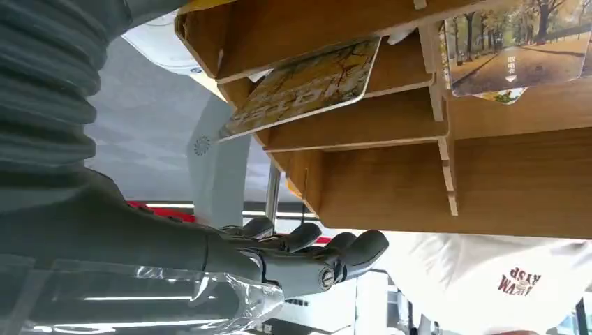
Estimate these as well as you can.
the surface at (325, 58) depth value ... 12cm
the surface at (497, 306) ↔ the surface at (519, 248) distance ... 13cm
the surface at (497, 306) z distance from camera ... 63cm
distance from camera to the surface at (410, 54) ... 13cm
